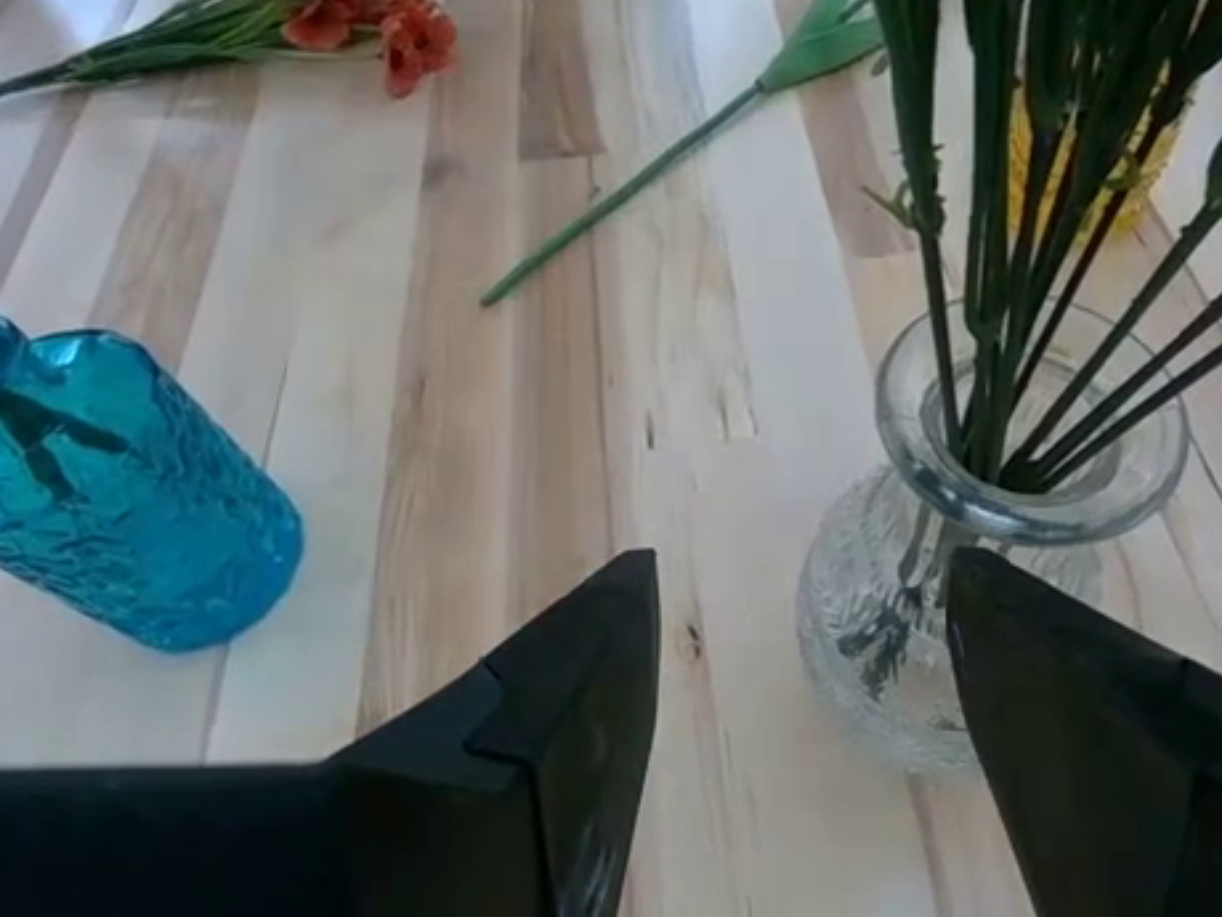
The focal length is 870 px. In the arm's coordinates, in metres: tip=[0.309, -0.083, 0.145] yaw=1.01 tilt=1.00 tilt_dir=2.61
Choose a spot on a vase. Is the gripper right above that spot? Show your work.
Vase: pixel (70, 474)
Going straight down, the gripper lands at: (788, 855)
Error right in the image ≈ -0.172 m
Error up in the image ≈ 0.067 m
Image right, in the arm's axes = (cos(yaw), sin(yaw)) = (cos(1.01), sin(1.01)) = (0.532, 0.847)
Image up, in the arm's axes = (-sin(yaw), cos(yaw)) = (-0.847, 0.532)
Move = error right × image right + error up × image up = -0.172 × (0.532, 0.847) + 0.067 × (-0.847, 0.532) = (-0.148, -0.110) m
Target = tip + move = (0.309, -0.083) + (-0.148, -0.110) = (0.161, -0.193) m
Length of the move = √((-0.148)² + (-0.110)²) = 0.184 m
Lined up (within 0.02 m)? 0.184 ≥ 0.02, so no
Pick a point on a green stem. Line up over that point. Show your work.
Green stem: pixel (726, 115)
Going straight down, the gripper lands at: (788, 855)
Error right in the image ≈ -0.018 m
Error up in the image ≈ 0.311 m
Image right, in the arm's axes = (cos(yaw), sin(yaw)) = (cos(1.01), sin(1.01)) = (0.532, 0.847)
Image up, in the arm's axes = (-sin(yaw), cos(yaw)) = (-0.847, 0.532)
Move = error right × image right + error up × image up = -0.018 × (0.532, 0.847) + 0.311 × (-0.847, 0.532) = (-0.273, 0.150) m
Target = tip + move = (0.309, -0.083) + (-0.273, 0.150) = (0.036, 0.067) m
Length of the move = √((-0.273)² + 0.150²) = 0.311 m
Lined up before the move (within 0.02 m)? 0.311 ≥ 0.02, so no
